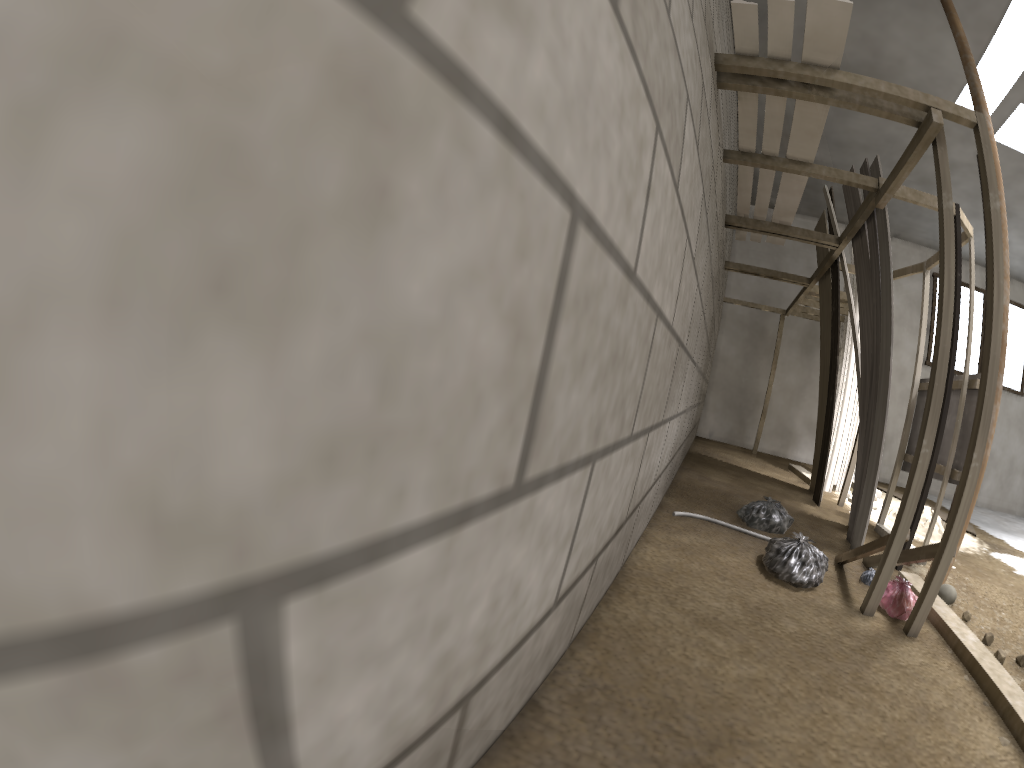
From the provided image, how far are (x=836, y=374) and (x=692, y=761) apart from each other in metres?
2.407

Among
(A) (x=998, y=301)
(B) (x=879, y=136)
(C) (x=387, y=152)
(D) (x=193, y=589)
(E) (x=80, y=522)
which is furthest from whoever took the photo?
(B) (x=879, y=136)

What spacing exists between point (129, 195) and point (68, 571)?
0.091 meters

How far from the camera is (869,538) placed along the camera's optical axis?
1.565m

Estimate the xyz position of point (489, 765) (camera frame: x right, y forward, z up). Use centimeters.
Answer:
(-2.8, 40.1, -47.1)

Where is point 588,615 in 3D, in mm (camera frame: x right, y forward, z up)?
(151, 780, -457)

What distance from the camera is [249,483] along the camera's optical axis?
0.113m

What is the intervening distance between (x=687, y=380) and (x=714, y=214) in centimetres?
61.9

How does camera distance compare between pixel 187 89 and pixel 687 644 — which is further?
pixel 687 644

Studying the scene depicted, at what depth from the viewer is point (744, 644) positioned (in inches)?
28.97

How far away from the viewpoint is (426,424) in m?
0.188

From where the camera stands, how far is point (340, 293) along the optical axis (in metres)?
0.131

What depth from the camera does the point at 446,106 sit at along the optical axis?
0.486 feet

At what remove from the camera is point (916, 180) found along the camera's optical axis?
7.938 ft

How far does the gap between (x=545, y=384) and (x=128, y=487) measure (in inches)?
9.89

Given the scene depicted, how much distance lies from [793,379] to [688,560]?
399.7 centimetres

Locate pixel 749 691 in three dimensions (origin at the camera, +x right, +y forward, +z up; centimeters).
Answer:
(42.8, 57.7, -55.4)

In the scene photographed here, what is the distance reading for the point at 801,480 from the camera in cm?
292.2

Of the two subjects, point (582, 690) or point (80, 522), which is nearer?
point (80, 522)

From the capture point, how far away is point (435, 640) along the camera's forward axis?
9.38 inches

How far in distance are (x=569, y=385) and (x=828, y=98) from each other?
1.383 m

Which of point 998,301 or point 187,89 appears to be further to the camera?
point 998,301

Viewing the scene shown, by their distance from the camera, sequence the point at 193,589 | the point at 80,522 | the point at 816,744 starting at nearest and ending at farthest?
the point at 80,522
the point at 193,589
the point at 816,744
